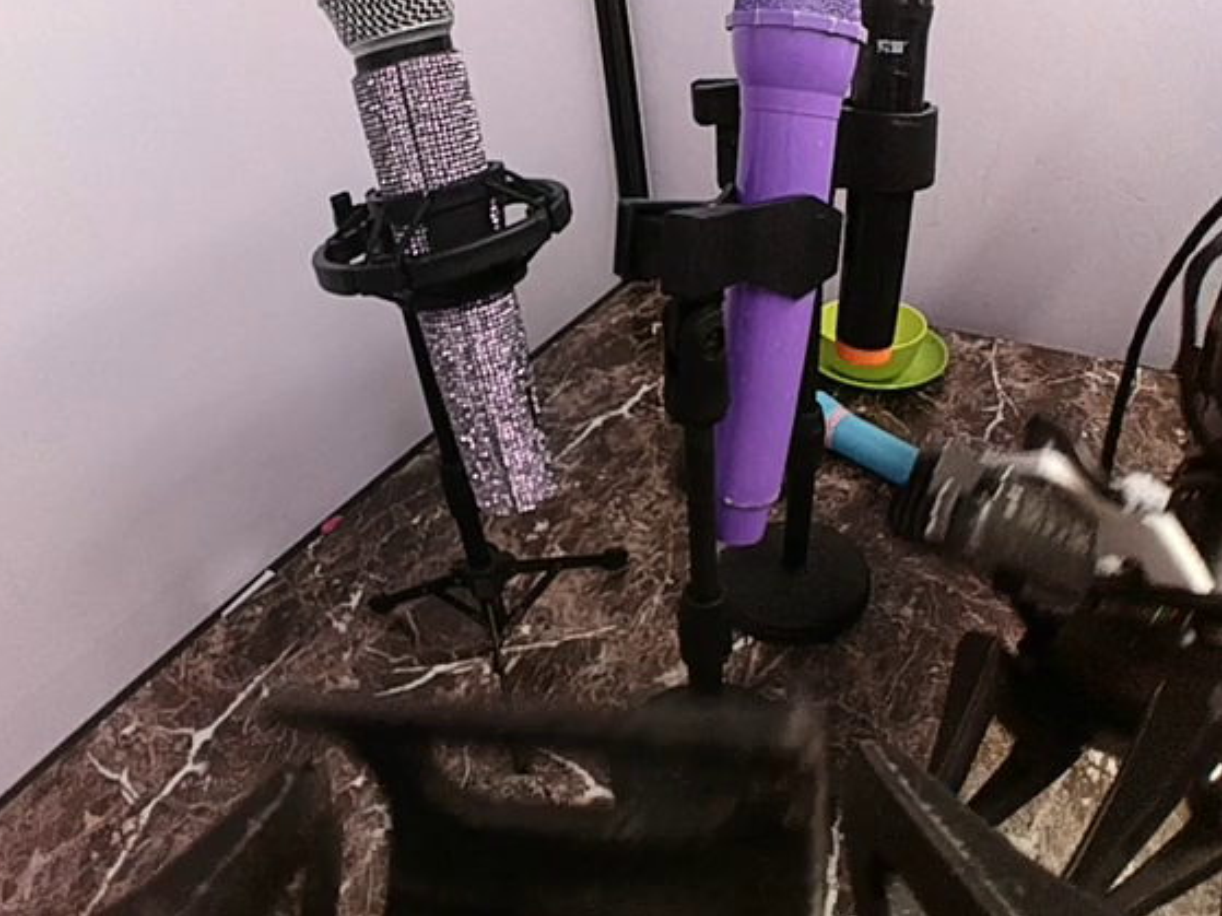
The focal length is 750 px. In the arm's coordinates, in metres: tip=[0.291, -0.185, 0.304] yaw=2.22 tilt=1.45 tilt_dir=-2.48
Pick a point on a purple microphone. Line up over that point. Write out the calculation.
Purple microphone: pixel (796, 22)
Spot straight below the gripper: below the picture
Offset right in the picture ≈ 0.078 m
Offset up in the picture ≈ 0.194 m
Picture right, in the arm's axes = (cos(yaw), sin(yaw)) = (cos(2.22), sin(2.22)) = (-0.605, 0.797)
Picture up, in the arm's axes = (-sin(yaw), cos(yaw)) = (-0.797, -0.605)
Move = offset right · picture right + offset up · picture up = 0.078 · (-0.605, 0.797) + 0.194 · (-0.797, -0.605) = (-0.202, -0.055) m
Goal = tip + move = (0.291, -0.185) + (-0.202, -0.055) = (0.089, -0.240) m
Distance to move = √((-0.202)² + (-0.055)²) = 0.209 m
Lined up already (within 0.02 m)? 0.209 ≥ 0.02, so no
